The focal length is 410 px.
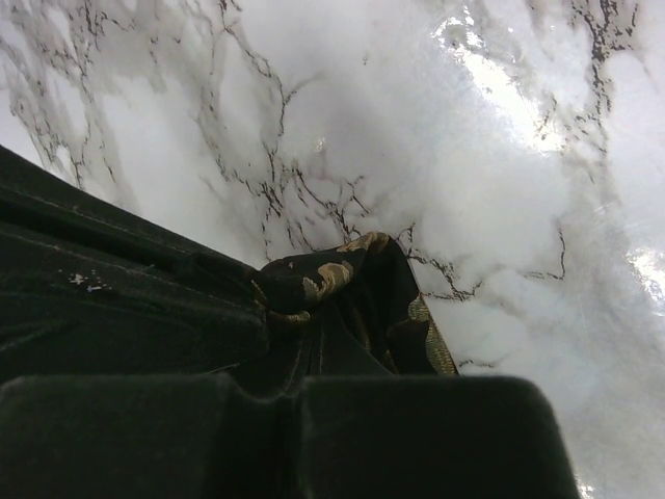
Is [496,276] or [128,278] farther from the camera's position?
[496,276]

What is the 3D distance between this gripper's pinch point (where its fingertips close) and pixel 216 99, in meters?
0.093

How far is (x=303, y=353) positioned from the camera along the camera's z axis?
92 mm

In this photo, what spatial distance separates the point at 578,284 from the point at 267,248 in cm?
10.9

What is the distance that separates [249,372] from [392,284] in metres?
0.067

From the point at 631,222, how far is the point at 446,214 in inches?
1.97

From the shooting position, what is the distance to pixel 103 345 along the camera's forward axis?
0.070 meters

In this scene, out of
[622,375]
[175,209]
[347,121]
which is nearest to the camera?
[622,375]

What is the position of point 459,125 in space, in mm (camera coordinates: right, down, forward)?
(39, -39, 126)

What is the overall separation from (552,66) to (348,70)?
0.206ft

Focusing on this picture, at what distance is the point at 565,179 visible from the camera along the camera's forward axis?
0.116 m

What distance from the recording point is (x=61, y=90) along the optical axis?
0.207 metres

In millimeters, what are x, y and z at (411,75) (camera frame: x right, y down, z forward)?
(25, -57, 130)

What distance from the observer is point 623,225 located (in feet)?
0.364

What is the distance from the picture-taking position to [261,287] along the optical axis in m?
0.084

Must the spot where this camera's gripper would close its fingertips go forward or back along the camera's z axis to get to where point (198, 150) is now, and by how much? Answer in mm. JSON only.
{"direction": "forward", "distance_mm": 24}

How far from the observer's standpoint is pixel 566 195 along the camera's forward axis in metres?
0.116

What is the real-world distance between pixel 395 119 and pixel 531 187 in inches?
1.88

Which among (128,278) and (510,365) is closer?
(128,278)

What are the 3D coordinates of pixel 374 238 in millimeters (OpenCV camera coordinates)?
(13, -4, 134)

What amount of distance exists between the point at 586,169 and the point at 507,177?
2.1cm

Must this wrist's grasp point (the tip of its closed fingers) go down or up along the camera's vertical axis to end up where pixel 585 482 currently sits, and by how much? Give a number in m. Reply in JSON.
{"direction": "down", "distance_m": 0.052}

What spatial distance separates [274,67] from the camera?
152mm

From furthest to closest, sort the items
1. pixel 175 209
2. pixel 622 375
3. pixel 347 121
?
1. pixel 175 209
2. pixel 347 121
3. pixel 622 375

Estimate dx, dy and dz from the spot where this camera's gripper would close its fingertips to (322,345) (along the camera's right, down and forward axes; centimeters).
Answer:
(0.3, 0.3, -5.2)

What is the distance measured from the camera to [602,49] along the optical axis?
0.108 m

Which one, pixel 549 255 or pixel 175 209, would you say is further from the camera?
pixel 175 209
